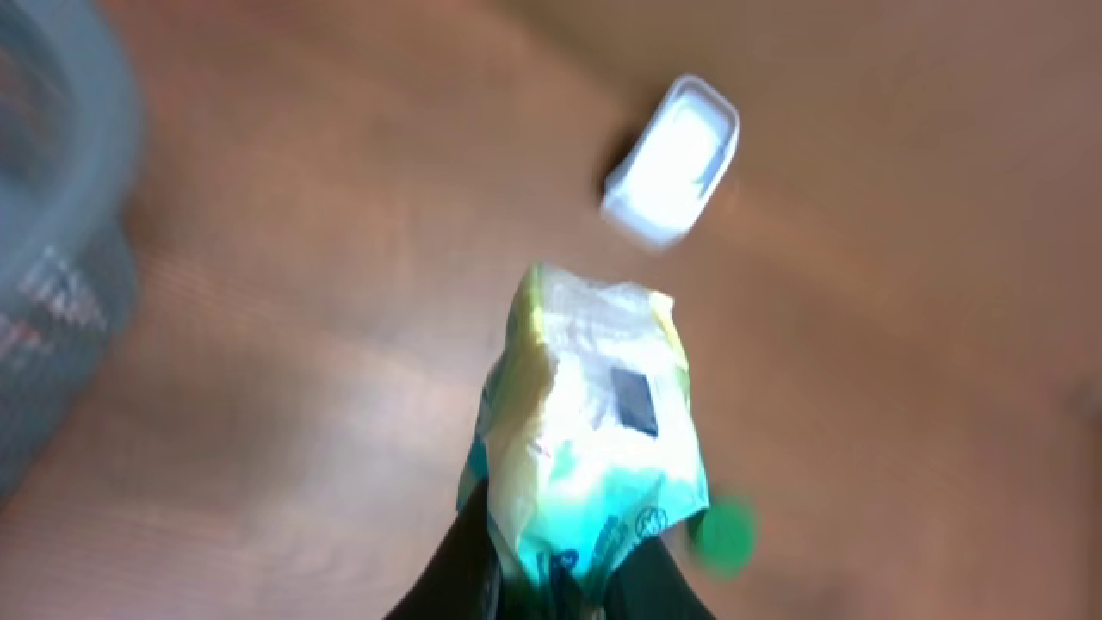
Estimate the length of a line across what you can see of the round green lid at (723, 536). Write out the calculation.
Physical size ≈ 6.8 cm
Endpoints: (701, 559), (751, 509)
Size in the image = √((751 − 701)² + (559 − 509)²) = 71 px
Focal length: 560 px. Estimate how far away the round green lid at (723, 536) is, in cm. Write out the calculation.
Distance from the camera = focal length × physical size / size in the image = 560 × 6.8 / 71 = 53.6 cm
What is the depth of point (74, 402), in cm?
38.9
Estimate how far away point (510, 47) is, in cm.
60.1
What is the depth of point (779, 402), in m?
0.68
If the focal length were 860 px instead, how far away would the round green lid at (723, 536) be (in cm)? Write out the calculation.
Distance from the camera = focal length × physical size / size in the image = 860 × 6.8 / 71 = 82.4 cm
